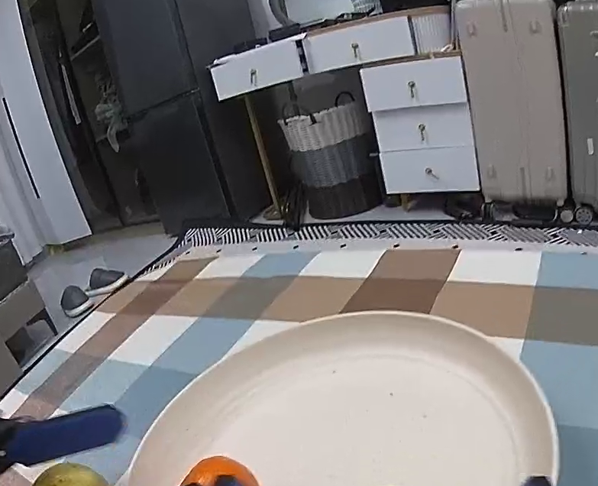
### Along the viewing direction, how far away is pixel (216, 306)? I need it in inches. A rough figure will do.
Pixel (216, 306) sits about 16in away.

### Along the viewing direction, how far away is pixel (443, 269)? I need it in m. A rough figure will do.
Looks like 0.35m.

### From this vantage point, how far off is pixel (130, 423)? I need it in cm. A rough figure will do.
It's about 29cm away.

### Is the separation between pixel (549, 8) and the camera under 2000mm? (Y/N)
Y.

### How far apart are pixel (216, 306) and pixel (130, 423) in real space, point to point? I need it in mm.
approx 138mm

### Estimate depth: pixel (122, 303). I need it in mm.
About 486mm.

